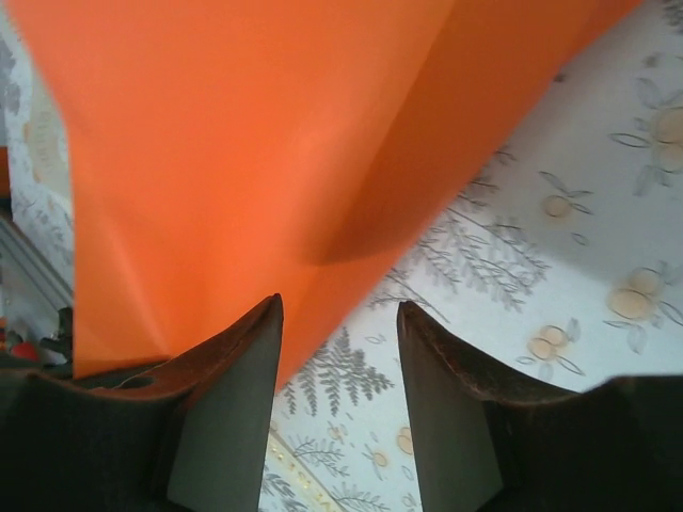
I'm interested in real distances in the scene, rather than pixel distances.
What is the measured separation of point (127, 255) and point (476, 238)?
194 mm

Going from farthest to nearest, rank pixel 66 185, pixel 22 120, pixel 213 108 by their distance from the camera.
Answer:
1. pixel 22 120
2. pixel 66 185
3. pixel 213 108

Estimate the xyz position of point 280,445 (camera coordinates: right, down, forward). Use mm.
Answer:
(-45, 134, 294)

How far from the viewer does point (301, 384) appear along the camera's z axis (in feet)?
0.871

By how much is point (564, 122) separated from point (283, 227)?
13.3 cm

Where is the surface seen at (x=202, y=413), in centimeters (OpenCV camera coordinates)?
(-2.2, 2.5, 6.5)

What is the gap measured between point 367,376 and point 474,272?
89 millimetres

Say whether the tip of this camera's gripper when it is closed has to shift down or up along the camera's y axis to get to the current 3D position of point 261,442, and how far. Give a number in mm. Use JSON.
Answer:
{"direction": "down", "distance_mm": 30}

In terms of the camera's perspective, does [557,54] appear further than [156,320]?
No

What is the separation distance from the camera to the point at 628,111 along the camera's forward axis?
13.6 centimetres

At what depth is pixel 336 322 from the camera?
0.234 metres

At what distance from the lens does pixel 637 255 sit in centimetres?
14.4

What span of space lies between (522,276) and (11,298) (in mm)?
716

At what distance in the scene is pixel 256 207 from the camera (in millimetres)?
219

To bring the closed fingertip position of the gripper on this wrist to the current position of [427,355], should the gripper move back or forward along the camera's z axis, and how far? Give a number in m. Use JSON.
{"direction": "back", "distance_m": 0.056}

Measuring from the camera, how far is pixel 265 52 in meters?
0.191

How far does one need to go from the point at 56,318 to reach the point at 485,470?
591 millimetres

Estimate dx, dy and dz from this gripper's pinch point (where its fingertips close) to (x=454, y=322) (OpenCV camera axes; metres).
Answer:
(0.052, 0.012, 0.042)

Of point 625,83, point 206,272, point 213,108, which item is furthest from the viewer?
point 206,272

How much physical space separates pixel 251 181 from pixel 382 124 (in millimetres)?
76

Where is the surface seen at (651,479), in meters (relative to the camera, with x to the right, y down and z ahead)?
(0.023, 0.017, 0.031)

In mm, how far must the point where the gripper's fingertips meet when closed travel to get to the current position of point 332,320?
86

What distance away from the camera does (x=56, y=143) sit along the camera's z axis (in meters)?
0.400

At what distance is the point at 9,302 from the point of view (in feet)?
2.032

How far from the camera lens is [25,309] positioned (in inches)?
22.90

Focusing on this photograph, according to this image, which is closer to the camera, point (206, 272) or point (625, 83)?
point (625, 83)

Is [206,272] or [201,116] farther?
[206,272]
